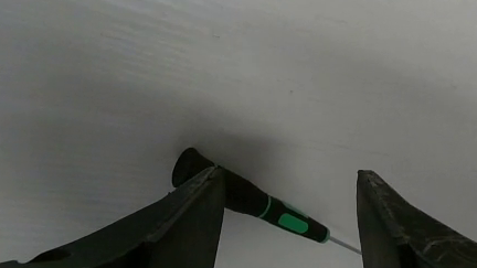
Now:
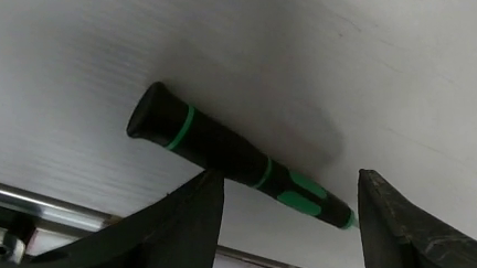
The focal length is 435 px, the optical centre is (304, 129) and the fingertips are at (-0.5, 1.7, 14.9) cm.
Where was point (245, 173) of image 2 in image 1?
[252, 207]
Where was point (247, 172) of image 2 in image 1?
[254, 207]
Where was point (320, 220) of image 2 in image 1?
[306, 237]
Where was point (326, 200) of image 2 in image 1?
[309, 220]
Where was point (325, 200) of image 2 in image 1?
[308, 220]
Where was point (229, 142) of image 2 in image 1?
[239, 188]
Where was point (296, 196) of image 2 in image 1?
[289, 218]
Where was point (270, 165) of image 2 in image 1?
[270, 200]
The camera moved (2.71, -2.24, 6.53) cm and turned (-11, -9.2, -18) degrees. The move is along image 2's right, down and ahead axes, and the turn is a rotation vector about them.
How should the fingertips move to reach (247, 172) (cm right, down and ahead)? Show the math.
Same point in image 1: (254, 207)
Lens distortion: small
With the camera's turn undone = (254, 207) rotated by (11, 9.2, 18) degrees = (315, 116)
Parallax in x = 315 - 247 = 68 px
Pixels from centre = 315 - 304 = 11 px
Depth = (focal length · move right - pixels from centre · move ahead) / parallax = (435 · 2.71 - 11 · 6.53) / 68 = (1178.85 - 71.83) / 68 = 1107.02 / 68 = 16.3 cm
Right of the camera = (x - centre x) · depth / focal length = (247 - 304) · 16.3 / 435 = -2.1 cm
Down from the camera = (y - centre y) · depth / focal length = (172 - 129) · 16.3 / 435 = 1.6 cm
Offset = (right, down, depth) - fingertips = (-2.1, 1.6, 16.3) - (-0.5, 1.7, 14.9) = (-1.6, -0.1, 1.4) cm
Would the fingertips close on that exact spot? maybe
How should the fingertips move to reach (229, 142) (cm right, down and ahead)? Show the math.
Same point in image 1: (239, 188)
Lens distortion: small
With the camera's turn undone = (239, 188) rotated by (11, 9.2, 18) degrees = (307, 93)
Parallax in x = 307 - 229 = 78 px
Pixels from centre = 307 - 304 = 3 px
Depth = (focal length · move right - pixels from centre · move ahead) / parallax = (435 · 2.71 - 3 · 6.53) / 78 = (1178.85 - 19.59) / 78 = 1159.26 / 78 = 14.9 cm
Right of the camera = (x - centre x) · depth / focal length = (229 - 304) · 14.9 / 435 = -2.6 cm
Down from the camera = (y - centre y) · depth / focal length = (142 - 129) · 14.9 / 435 = 0.4 cm
Offset = (right, down, depth) - fingertips = (-2.6, 0.4, 14.9) - (-0.5, 1.7, 14.9) = (-2.1, -1.3, 0.0) cm
Would the fingertips close on that exact spot? maybe
